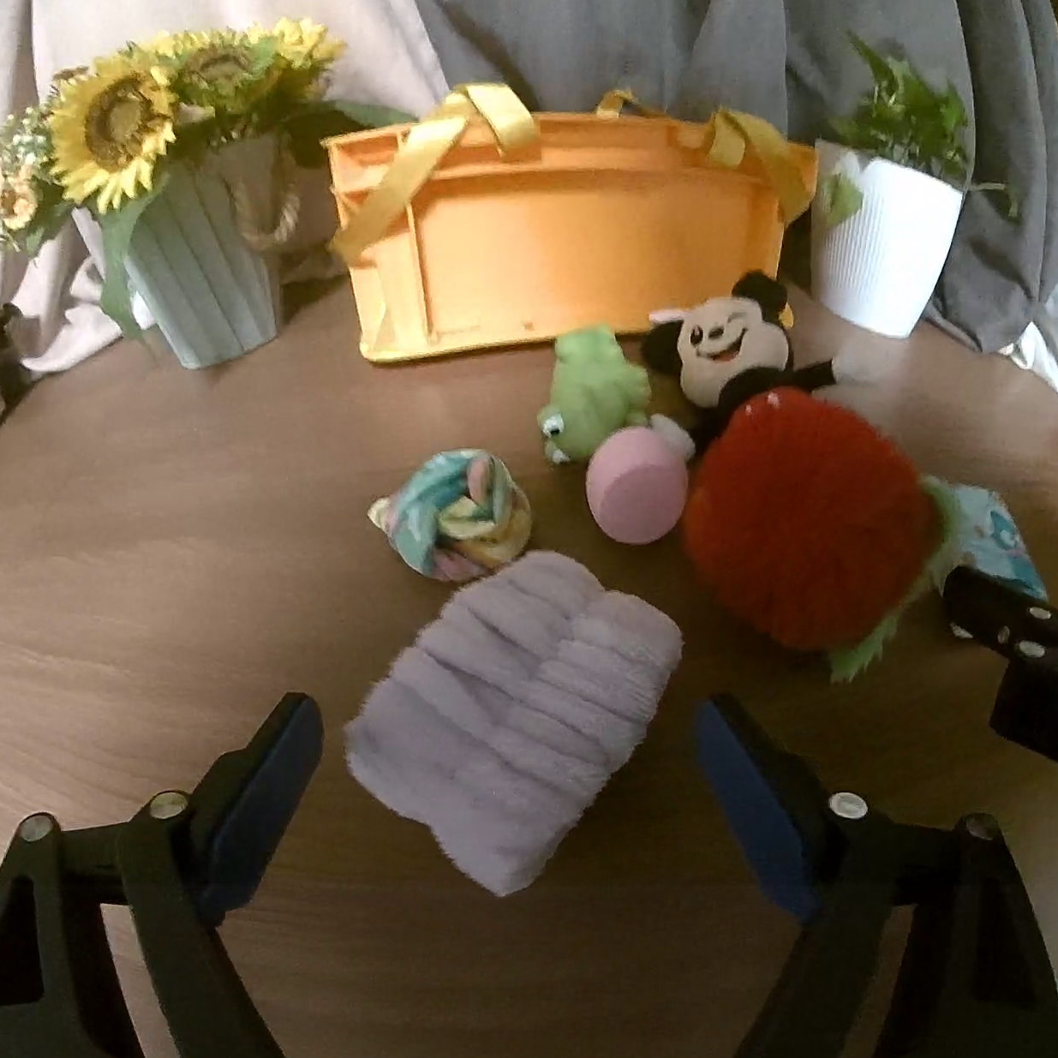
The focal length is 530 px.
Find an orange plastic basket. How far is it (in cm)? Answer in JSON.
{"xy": [610, 223], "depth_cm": 24.8}
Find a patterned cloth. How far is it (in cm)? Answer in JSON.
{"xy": [458, 520], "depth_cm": 16.0}
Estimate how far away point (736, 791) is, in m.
0.084
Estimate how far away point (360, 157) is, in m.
0.194
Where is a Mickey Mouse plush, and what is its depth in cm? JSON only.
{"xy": [725, 350], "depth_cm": 21.2}
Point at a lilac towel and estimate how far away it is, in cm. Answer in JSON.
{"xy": [505, 717], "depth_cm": 10.7}
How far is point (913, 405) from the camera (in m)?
0.262
